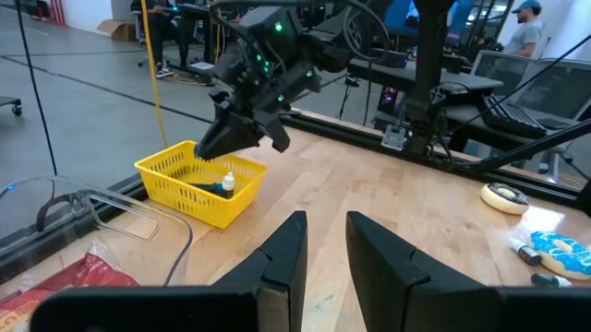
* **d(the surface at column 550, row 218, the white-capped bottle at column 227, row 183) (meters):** 0.62
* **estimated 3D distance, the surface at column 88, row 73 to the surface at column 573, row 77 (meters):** 4.64
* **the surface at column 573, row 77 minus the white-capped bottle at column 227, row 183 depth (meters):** 1.08
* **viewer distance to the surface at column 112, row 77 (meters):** 3.74
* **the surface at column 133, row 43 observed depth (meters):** 5.38
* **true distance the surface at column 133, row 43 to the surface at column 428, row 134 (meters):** 6.13
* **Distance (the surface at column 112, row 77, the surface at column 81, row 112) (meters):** 1.33
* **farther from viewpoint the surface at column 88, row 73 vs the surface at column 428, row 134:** surface at column 88, row 73
